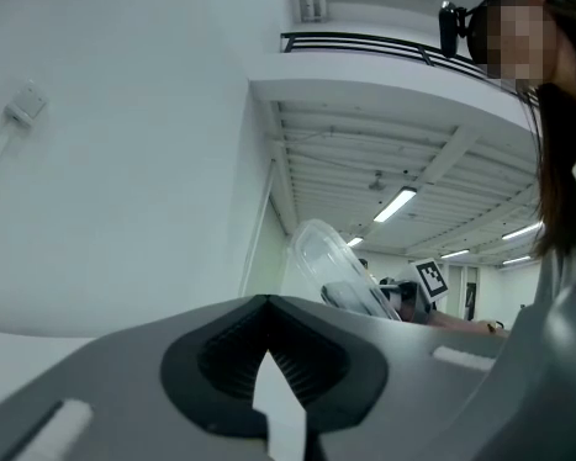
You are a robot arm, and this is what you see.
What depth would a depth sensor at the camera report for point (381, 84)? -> ~102.6 centimeters
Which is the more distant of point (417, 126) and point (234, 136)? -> Point (417, 126)
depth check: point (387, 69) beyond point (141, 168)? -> Yes
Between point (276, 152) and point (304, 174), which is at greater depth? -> Point (304, 174)
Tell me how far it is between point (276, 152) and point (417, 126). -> ~161.2 centimeters
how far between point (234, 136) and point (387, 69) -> ~132.5 centimeters
